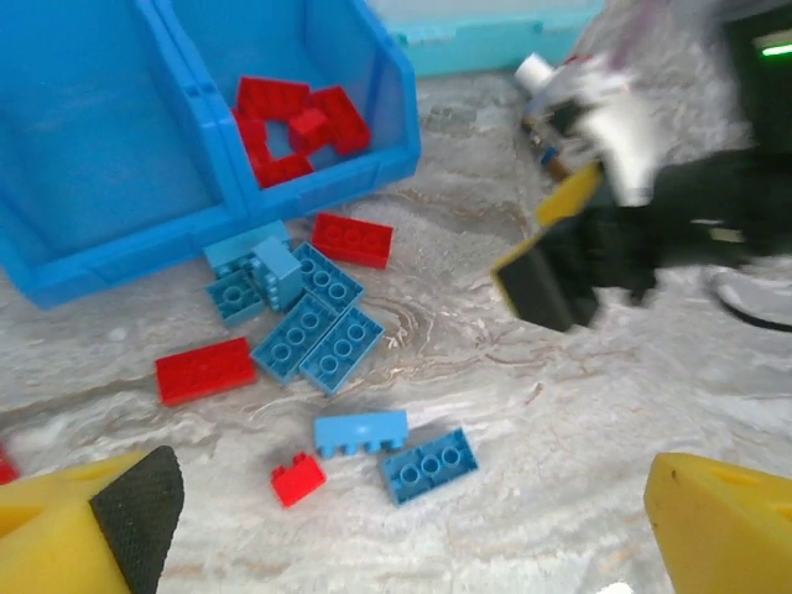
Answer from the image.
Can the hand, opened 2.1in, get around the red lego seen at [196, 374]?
yes
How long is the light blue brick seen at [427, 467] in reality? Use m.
0.07m
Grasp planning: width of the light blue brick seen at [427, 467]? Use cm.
3cm
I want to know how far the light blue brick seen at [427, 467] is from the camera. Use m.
0.34m
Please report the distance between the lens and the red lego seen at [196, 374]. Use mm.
336mm
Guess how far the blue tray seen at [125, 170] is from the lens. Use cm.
41cm
